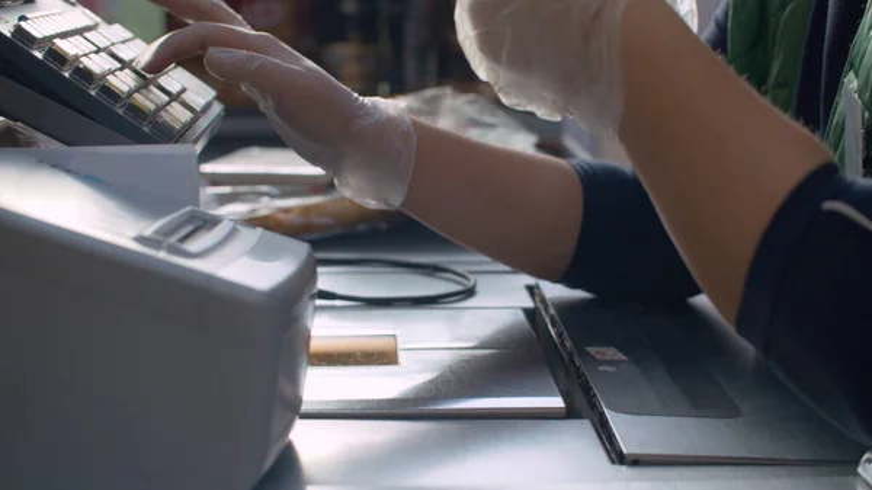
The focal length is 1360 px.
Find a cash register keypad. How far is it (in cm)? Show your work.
Location: (115, 70)
Edges: (22, 16), (196, 117)
Size in pixels = sqrt((196 - 22)^2 + (117 - 16)^2) = 201 px
Real size: about 15.0 cm
Depth = focal length * real size / size in pixels = 1360 * 15.0 / 201 = 101.5 cm
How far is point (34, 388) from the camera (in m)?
0.840
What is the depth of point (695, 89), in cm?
91.6
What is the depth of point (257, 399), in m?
0.838
